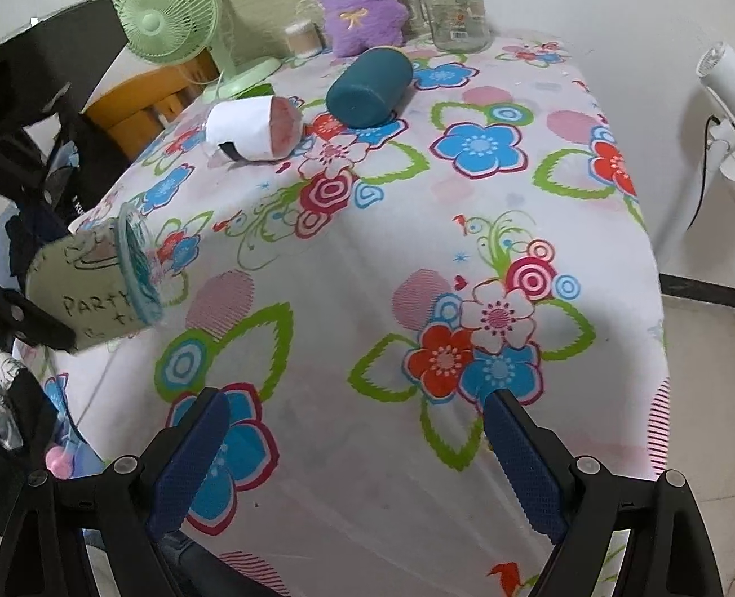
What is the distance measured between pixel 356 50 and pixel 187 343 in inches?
20.36

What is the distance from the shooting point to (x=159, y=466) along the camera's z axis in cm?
6.8

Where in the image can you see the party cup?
(93,292)

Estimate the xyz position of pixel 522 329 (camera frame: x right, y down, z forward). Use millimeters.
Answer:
(80, 16, 166)

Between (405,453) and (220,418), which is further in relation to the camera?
(405,453)

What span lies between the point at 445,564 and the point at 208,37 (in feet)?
2.303

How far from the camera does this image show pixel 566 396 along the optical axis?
0.141m

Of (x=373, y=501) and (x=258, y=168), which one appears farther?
(x=258, y=168)

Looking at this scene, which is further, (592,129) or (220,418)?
(592,129)

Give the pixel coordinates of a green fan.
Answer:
[167,22]

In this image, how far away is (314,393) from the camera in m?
0.176

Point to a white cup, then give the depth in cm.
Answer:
(251,132), 28.0 cm

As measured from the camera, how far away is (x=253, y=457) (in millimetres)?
163

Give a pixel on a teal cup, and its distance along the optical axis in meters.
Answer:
(370, 87), 0.274 meters

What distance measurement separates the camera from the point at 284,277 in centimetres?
22.8

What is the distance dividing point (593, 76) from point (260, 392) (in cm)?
71.0

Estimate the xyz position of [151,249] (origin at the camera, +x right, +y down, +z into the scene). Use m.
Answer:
(-0.221, -0.051, 0.305)

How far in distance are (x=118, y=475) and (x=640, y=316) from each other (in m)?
0.232

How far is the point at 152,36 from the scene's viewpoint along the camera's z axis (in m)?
0.367

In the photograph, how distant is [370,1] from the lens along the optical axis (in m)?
0.389

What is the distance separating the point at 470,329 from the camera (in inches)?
6.83
